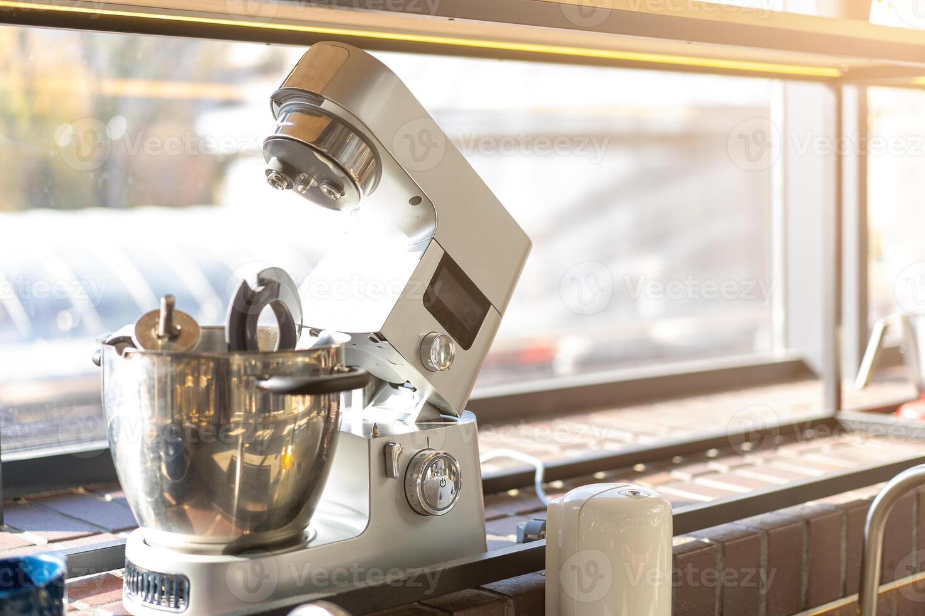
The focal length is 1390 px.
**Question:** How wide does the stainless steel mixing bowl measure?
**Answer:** 0.22 metres

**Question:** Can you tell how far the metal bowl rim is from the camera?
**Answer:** 1.29 metres

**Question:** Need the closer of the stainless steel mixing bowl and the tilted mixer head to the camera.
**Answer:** the stainless steel mixing bowl

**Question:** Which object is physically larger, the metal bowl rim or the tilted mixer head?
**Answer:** the tilted mixer head

